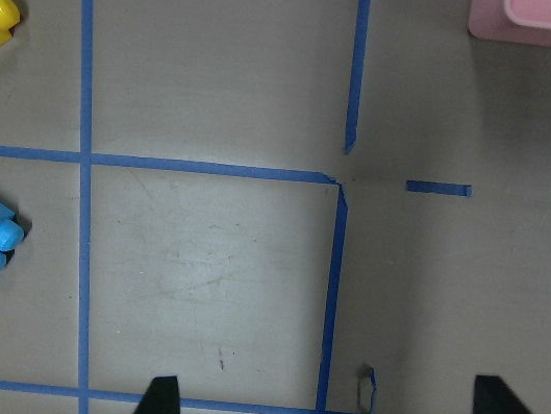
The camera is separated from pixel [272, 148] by 44.2 centimetres.
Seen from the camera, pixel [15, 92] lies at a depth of 44.5 centimetres.
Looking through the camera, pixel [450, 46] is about 41.7 centimetres away.
